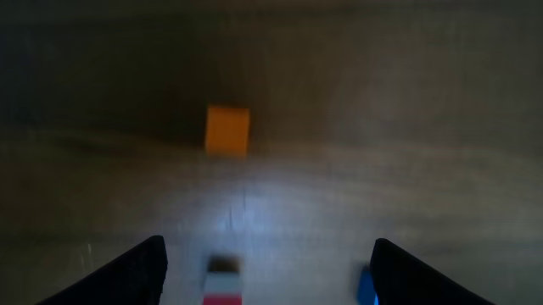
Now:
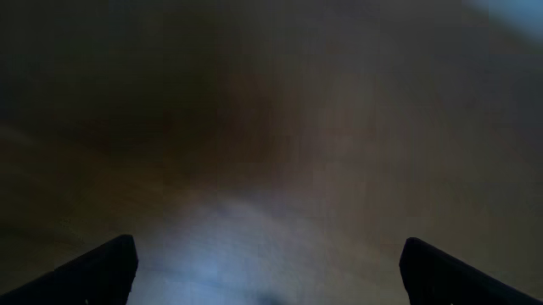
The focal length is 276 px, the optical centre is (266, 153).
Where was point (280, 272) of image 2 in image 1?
[194, 202]
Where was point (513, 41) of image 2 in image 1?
out of view
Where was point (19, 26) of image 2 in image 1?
out of view
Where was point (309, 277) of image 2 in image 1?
[236, 198]
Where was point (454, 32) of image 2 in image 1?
out of view
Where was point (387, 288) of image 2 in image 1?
[353, 186]
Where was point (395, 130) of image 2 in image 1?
out of view
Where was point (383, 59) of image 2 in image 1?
out of view
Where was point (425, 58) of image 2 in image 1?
out of view
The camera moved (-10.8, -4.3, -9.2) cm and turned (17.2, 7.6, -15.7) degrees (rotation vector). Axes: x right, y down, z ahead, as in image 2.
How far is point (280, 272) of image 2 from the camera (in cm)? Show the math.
Same point in image 1: (194, 202)
Lens distortion: small
Corrected for the turn = (194, 202) rotated by (-17.2, -7.6, 15.7) degrees = (119, 268)
Disparity in x = 119 - 280 = -161 px
Pixels from centre = 119 - 266 = -147 px
Depth = (focal length × move right - pixels from centre × move ahead) / disparity = (276 × (-10.8) - (-147) × (-9.2)) / (-161) = (-2980.8 - 1352.4) / (-161) = -4333.2 / (-161) = 26.9 cm
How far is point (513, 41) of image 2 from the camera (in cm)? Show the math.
Same point in image 1: out of view, so can't triangulate
Estimated depth ≈ 38.7 cm
